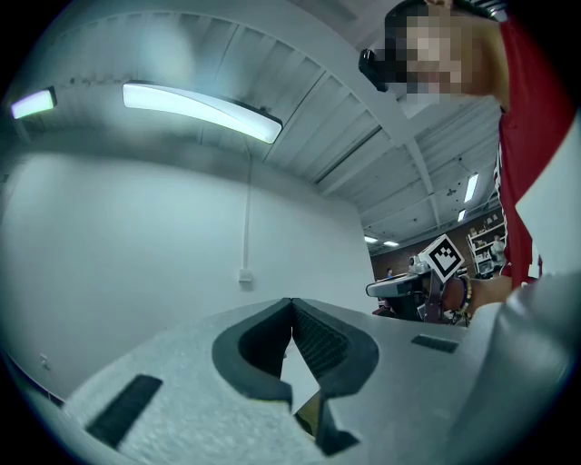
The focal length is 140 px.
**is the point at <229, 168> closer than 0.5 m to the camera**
no

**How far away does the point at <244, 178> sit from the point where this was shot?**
approx. 1.28 m

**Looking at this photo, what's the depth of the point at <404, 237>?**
approx. 4.68 m

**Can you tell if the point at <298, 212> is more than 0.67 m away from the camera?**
yes

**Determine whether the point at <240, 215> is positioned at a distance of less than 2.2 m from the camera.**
yes

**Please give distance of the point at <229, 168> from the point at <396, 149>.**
approx. 1.99 m

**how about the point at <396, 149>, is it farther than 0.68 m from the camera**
yes

